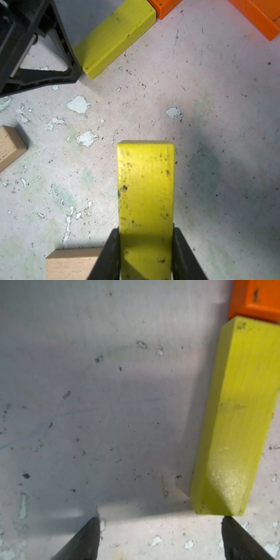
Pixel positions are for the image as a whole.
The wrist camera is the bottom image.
From the tips of the fingers, how far forward along the approach axis is the orange block at [271, 300]?
[A] 0.031 metres [B] 0.015 metres [C] 0.125 metres [D] 0.062 metres
[B]
Alignment to the orange block at [271, 300], two components please: lateral and vertical.
[A] left by 0.044 metres / up by 0.103 metres [B] right by 0.044 metres / up by 0.103 metres [C] right by 0.044 metres / down by 0.103 metres [D] left by 0.044 metres / down by 0.103 metres
[B]
